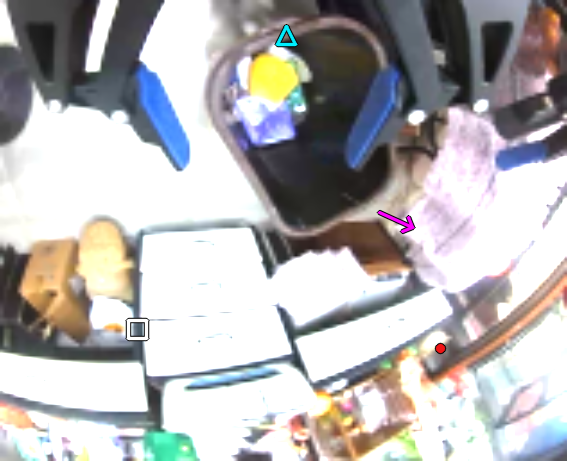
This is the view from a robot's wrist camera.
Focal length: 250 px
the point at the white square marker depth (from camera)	61.7 cm.
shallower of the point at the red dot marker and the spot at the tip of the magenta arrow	The spot at the tip of the magenta arrow.
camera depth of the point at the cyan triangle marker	17.8 cm.
